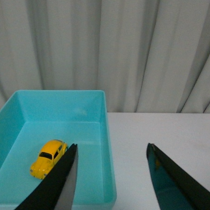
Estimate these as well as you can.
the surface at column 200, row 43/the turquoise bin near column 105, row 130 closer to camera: The turquoise bin near column 105, row 130
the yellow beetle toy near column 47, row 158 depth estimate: 378 mm
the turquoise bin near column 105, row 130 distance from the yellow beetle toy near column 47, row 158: 133 mm
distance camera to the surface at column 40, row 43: 483 mm
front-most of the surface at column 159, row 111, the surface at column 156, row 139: The surface at column 156, row 139
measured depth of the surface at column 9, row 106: 448 mm
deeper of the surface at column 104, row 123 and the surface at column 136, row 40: The surface at column 136, row 40
